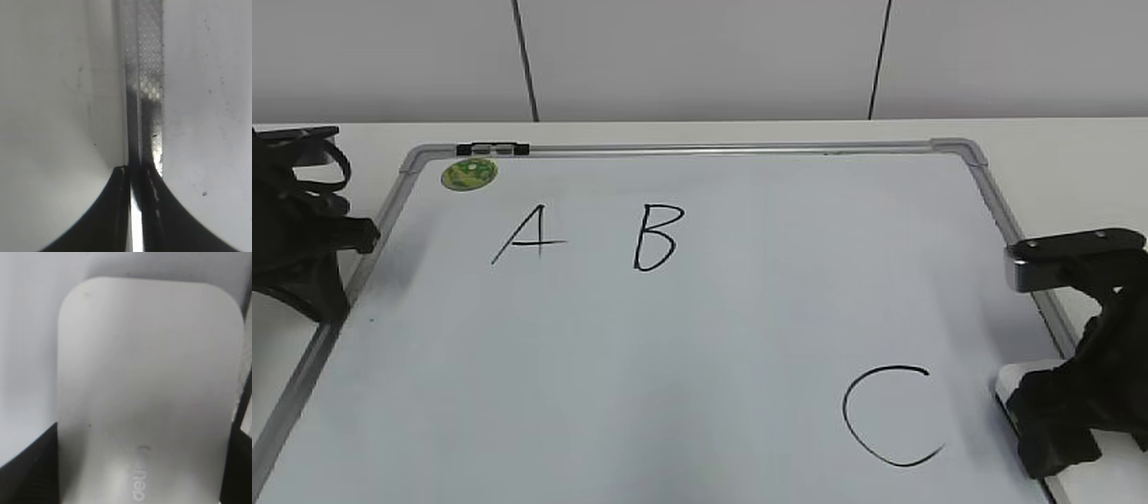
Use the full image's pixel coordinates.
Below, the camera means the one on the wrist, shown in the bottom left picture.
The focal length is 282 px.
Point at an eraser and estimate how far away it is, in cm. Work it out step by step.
Location: (147, 384)
Edge pixels: (59, 402), (233, 402)
Size in pixels = 233 - 59 = 174 px
Actual size ~ 5.9 cm
Distance = focal length * actual size / size in pixels = 282 * 5.9 / 174 = 9.6 cm
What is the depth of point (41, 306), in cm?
11.8
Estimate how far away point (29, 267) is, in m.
0.113
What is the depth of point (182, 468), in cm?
9.9
